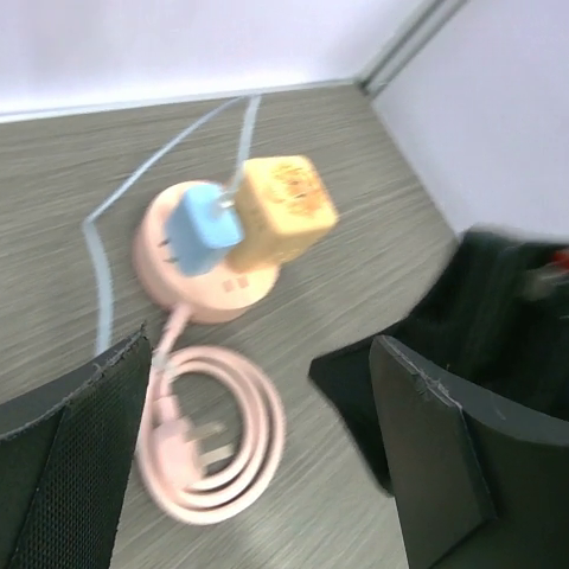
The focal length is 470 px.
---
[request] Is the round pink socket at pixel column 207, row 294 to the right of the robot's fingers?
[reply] no
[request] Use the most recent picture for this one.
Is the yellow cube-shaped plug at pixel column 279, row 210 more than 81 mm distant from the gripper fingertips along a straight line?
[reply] yes
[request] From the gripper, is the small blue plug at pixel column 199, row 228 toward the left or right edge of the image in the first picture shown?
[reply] left
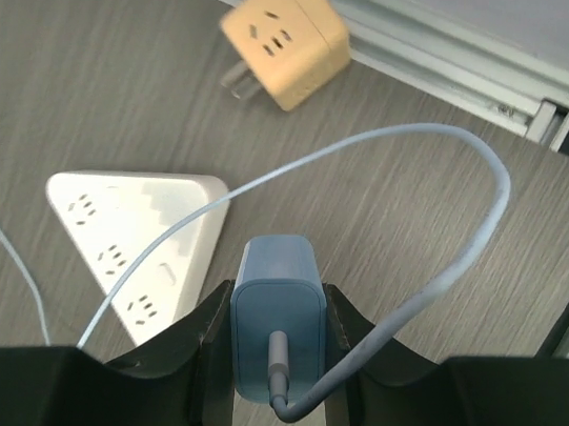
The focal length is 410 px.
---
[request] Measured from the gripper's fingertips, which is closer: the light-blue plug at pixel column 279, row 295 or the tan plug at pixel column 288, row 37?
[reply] light-blue plug
